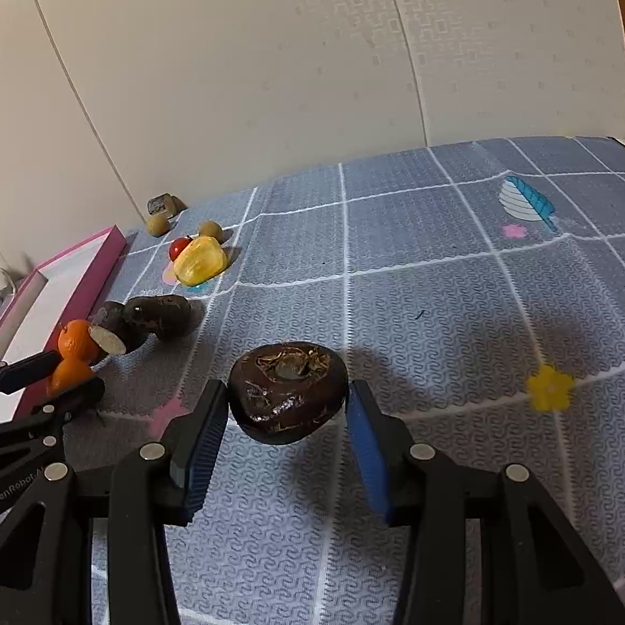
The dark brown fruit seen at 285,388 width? The dark brown fruit seen at 285,388: about 4.2cm.
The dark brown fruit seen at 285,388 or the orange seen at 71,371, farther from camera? Looks like the orange.
